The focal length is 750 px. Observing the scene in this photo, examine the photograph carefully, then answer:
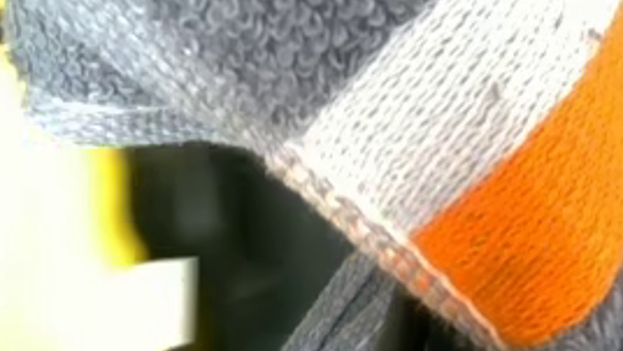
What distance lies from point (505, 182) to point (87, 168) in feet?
0.561

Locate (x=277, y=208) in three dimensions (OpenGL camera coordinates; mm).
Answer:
(-11, -12, -280)

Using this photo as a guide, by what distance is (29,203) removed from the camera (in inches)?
9.00

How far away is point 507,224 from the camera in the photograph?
77 millimetres

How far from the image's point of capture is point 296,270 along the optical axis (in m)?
0.285

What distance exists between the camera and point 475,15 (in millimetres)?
73

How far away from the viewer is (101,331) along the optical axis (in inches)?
9.10

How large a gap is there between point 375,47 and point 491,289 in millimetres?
28

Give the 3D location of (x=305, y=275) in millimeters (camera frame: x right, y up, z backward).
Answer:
(-1, -38, -287)

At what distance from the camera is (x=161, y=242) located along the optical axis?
0.239m

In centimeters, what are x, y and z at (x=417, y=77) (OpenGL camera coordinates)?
(1.0, 0.9, -7.3)

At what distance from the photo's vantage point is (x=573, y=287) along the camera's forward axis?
7.9 centimetres

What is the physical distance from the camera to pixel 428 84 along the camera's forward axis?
0.073 metres

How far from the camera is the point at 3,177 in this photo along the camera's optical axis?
229mm
